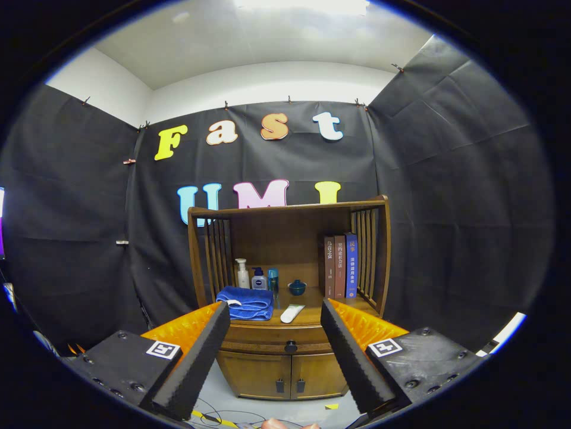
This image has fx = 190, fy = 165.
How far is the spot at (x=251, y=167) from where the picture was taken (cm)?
129.5
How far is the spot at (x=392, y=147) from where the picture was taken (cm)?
115.9
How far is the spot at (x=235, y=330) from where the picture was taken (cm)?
46.6
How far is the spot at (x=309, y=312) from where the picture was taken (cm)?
55.6
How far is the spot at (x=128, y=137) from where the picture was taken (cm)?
116.0
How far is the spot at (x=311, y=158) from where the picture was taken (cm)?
130.7
